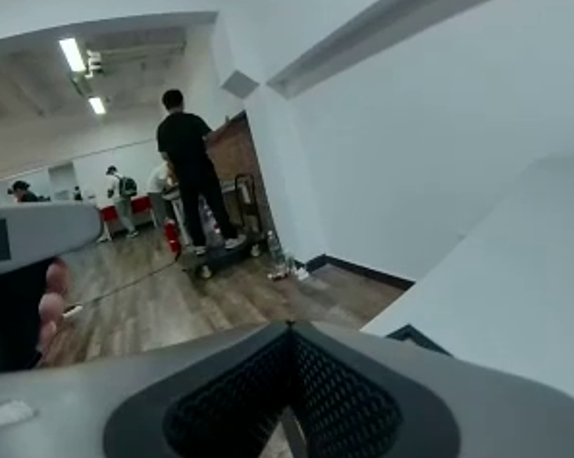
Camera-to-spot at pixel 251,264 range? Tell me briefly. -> Somewhere near 2.74 metres.
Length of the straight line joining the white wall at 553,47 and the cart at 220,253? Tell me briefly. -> Somewhere around 2.73 metres.
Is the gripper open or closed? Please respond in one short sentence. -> The gripper appears to be closed, with its fingertips meeting.
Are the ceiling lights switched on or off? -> Switched on
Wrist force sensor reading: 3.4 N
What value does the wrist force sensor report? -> 3.4 N
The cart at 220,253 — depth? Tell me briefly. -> The camera is 2.77 metres from the cart at 220,253.
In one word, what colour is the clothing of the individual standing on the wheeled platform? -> Black
